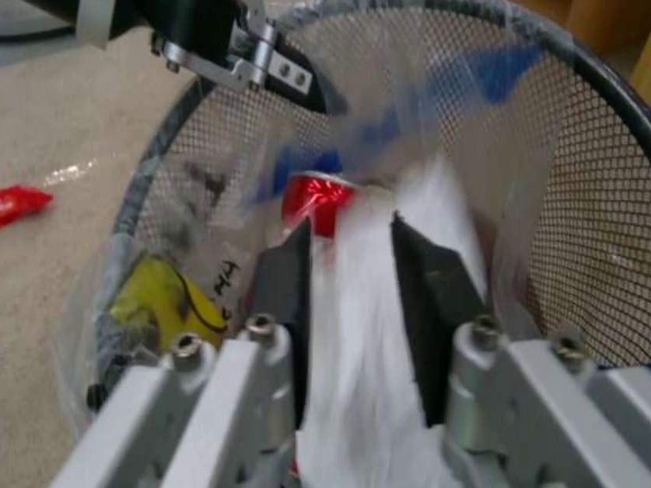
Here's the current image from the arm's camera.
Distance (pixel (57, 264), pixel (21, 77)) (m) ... 0.625
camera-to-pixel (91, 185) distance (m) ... 0.771
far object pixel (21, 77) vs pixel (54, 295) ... pixel (21, 77)
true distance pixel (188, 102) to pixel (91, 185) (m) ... 0.687
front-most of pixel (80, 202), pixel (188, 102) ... pixel (188, 102)
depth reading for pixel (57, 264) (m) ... 0.662
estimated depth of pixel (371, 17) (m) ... 0.238
